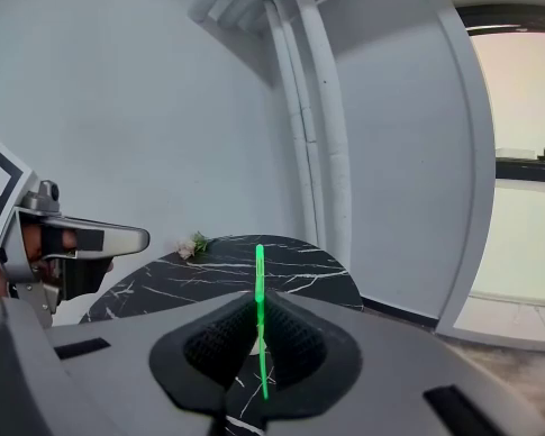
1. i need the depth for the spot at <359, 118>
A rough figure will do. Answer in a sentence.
The spot at <359, 118> lies at roughly 75 centimeters from the camera.
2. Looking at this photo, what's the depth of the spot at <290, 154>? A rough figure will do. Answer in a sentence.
The estimated depth of the spot at <290, 154> from the camera is 114 centimeters.
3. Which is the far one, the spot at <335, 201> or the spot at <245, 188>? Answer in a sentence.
Between the spot at <335, 201> and the spot at <245, 188>, the more distant from the lens is the spot at <245, 188>.
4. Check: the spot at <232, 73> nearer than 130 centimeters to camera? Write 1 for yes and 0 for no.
1
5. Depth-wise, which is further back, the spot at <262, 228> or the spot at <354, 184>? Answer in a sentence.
Between the spot at <262, 228> and the spot at <354, 184>, the object deeper in the scene is the spot at <262, 228>.
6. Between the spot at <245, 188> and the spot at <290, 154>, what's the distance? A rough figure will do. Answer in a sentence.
distance from the spot at <245, 188> to the spot at <290, 154> is roughly 41 centimeters
